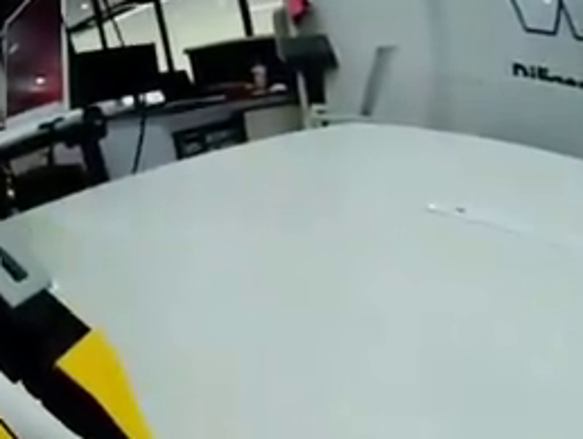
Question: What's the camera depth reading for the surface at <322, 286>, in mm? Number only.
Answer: 311

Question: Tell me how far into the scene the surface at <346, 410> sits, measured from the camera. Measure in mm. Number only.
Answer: 193

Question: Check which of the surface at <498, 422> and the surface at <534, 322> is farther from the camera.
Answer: surface at <534, 322>

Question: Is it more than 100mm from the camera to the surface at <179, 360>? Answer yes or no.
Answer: yes

